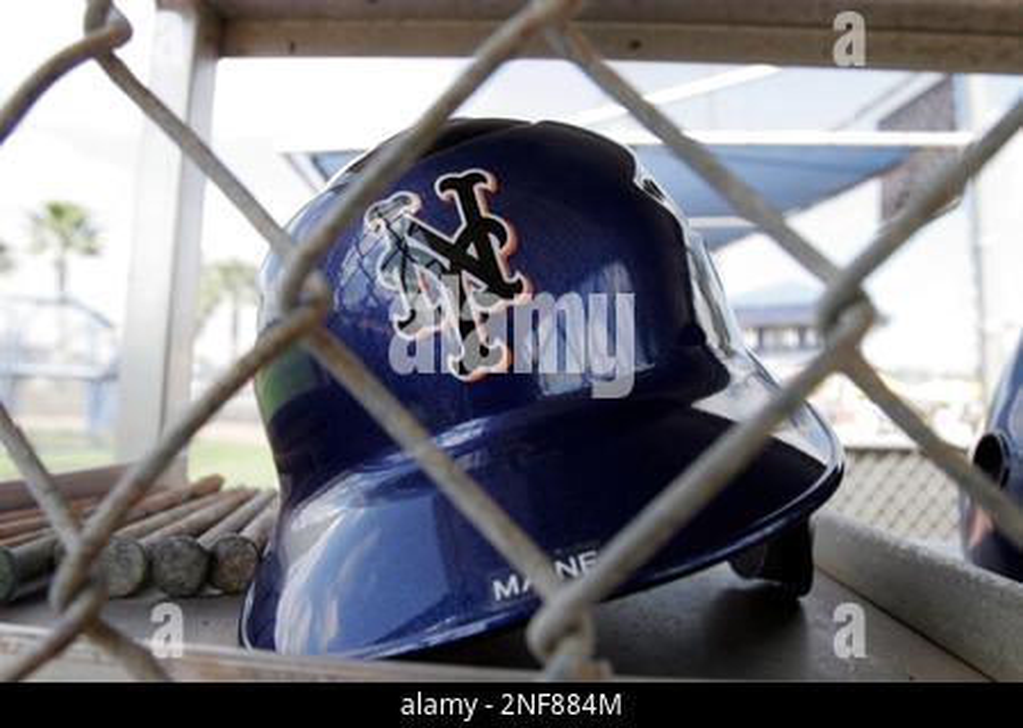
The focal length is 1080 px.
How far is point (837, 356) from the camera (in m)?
0.26
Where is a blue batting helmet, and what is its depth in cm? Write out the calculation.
Position in the image: (514, 394)
Opposite edges: (242, 622), (710, 267)
Span in pixels = √((710 − 242)² + (622 − 267)²) = 587 px
Real span ≈ 21.7 cm
Depth = focal length × real span / span in pixels = 1080 × 21.7 / 587 = 39.9 cm
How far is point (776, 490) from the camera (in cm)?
36.9
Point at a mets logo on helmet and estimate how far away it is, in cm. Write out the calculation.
Position in the image: (451, 271)
Opposite edges: (435, 183), (480, 376)
Span in pixels = √((480 − 435)² + (376 − 183)²) = 198 px
Real span ≈ 7.3 cm
Depth = focal length × real span / span in pixels = 1080 × 7.3 / 198 = 39.8 cm
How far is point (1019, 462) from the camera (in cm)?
50.3
